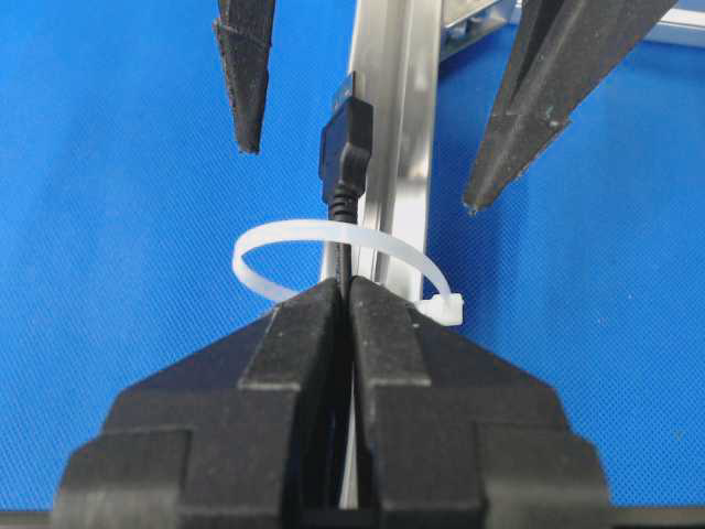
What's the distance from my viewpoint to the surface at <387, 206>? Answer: 20.8 cm
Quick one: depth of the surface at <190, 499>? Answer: 7.6 cm
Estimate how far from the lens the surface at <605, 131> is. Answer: 25.7 cm
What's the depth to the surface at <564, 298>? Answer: 22.7 cm
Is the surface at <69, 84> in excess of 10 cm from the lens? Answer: yes
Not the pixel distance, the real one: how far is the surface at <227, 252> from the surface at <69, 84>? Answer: 8.9 cm
